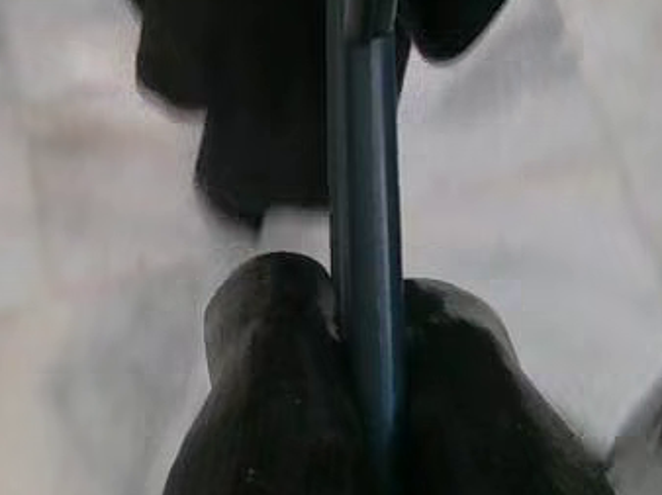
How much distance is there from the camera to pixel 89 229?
0.755 meters

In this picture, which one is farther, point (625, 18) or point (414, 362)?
point (625, 18)

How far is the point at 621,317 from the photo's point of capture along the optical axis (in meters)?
0.804

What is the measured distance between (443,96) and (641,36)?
9.50 inches

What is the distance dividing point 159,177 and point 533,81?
1.339 ft

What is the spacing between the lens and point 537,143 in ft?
2.774

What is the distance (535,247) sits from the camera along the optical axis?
0.817m

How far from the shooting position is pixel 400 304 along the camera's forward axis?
0.248 ft

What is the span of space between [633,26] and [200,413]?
932 millimetres

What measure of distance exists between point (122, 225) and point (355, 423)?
2.374ft

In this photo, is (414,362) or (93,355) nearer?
(414,362)

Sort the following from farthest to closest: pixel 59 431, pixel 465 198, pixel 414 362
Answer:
1. pixel 465 198
2. pixel 59 431
3. pixel 414 362

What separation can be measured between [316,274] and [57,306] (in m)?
0.692

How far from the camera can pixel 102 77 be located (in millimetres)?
798

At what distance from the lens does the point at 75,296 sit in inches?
28.93

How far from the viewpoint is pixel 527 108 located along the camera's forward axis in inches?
33.62

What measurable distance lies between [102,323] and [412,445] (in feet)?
2.295

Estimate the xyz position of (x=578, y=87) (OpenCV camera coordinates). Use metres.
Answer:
(0.264, -0.172, 0.868)

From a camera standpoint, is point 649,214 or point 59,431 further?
point 649,214

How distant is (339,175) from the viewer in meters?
0.079

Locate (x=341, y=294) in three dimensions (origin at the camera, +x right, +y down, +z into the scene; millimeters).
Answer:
(1, 4, 77)

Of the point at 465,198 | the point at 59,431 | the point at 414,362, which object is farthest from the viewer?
the point at 465,198

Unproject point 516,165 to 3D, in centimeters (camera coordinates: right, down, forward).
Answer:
(19.0, -8.5, 83.7)
